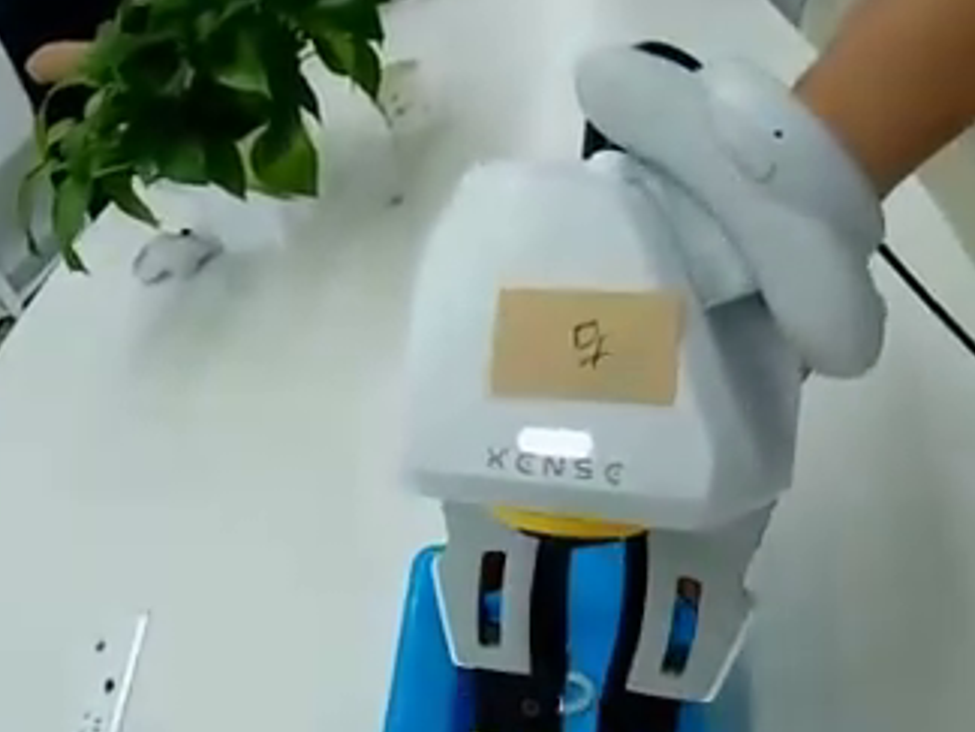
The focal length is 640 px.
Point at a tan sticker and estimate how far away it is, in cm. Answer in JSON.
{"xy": [564, 344], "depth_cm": 8.4}
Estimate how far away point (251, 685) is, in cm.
30.3
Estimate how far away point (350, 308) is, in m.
0.476
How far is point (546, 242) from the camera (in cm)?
8.6
